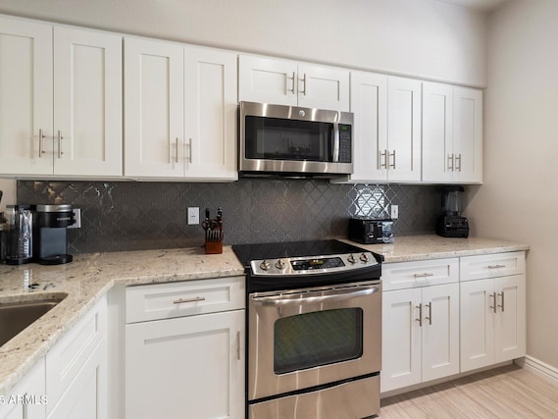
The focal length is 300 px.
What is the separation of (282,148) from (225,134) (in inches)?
14.3

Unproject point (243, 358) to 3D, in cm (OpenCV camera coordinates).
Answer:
(-18, 77, 157)

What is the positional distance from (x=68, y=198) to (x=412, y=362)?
2.41 meters

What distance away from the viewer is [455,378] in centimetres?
213

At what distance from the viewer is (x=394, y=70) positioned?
7.15 ft

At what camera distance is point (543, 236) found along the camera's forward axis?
2093 millimetres

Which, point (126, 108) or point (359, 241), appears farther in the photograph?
point (359, 241)

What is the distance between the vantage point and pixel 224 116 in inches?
73.0

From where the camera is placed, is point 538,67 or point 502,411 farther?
point 538,67

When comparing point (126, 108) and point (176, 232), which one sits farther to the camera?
point (176, 232)

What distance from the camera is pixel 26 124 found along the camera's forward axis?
1.57m

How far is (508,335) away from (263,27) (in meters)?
2.76

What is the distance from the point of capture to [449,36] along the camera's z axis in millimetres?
2360

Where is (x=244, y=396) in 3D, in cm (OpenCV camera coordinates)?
(-18, 97, 157)

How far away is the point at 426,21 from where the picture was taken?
7.50 feet

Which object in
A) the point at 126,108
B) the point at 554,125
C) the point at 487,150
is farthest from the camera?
the point at 487,150

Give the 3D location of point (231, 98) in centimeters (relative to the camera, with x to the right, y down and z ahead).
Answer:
(-28, -68, 186)

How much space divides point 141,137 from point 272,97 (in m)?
0.82

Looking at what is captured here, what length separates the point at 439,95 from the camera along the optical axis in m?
2.35

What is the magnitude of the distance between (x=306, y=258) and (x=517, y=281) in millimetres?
1715

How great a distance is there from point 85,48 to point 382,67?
1854 mm

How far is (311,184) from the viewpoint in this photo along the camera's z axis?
94.1 inches

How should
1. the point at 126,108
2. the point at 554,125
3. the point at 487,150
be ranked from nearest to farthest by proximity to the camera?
the point at 126,108
the point at 554,125
the point at 487,150
